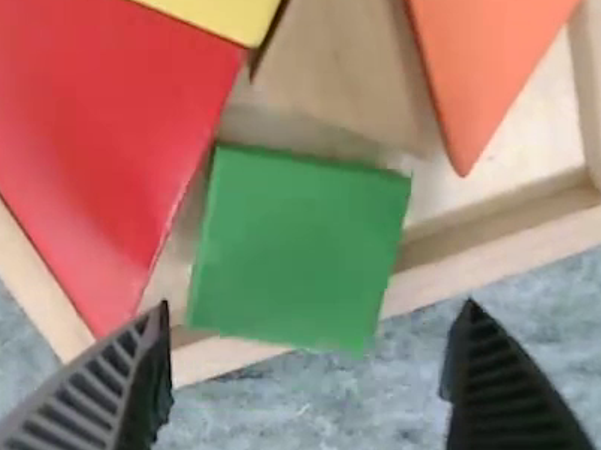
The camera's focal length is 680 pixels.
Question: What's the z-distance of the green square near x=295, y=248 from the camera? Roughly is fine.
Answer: 118mm

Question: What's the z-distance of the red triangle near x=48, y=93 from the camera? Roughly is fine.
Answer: 108mm

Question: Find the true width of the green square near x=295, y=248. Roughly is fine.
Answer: 34mm

